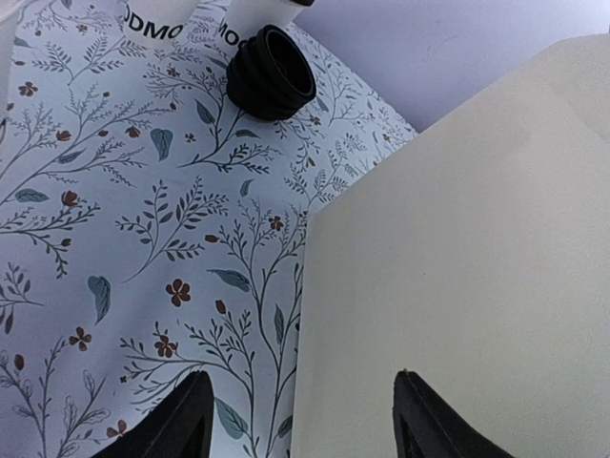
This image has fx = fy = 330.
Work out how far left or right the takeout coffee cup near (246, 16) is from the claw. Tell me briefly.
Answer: I'd say 63mm to the left.
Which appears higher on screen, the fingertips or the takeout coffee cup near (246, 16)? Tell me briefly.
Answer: The takeout coffee cup near (246, 16) is higher in the picture.
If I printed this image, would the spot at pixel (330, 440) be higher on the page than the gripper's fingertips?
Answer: No.
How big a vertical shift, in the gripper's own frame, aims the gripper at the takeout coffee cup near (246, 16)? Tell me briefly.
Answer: Offset is 162mm up.
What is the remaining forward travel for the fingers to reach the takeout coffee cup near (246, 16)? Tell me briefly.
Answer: About 311mm.
